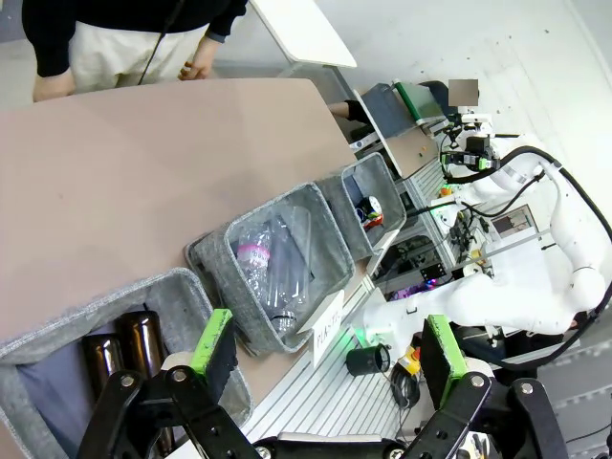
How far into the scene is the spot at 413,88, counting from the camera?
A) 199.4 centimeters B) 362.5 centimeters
A)
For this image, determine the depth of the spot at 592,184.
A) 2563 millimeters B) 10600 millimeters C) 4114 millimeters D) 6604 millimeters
A)
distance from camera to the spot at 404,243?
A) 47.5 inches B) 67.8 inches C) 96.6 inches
C)
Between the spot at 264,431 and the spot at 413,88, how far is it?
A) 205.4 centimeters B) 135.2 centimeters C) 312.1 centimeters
A)
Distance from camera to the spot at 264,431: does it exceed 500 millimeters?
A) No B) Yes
B)
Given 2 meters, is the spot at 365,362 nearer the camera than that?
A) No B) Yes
B)
